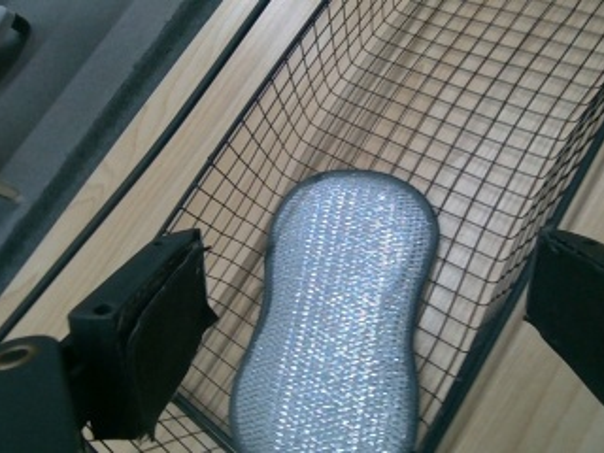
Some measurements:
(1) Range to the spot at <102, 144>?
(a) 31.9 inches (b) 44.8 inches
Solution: b
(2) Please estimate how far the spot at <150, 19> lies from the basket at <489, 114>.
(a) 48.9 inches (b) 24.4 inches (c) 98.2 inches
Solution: a
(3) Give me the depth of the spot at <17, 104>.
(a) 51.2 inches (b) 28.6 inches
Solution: a
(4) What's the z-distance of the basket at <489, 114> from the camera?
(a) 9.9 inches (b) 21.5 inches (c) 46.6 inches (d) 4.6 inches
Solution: a
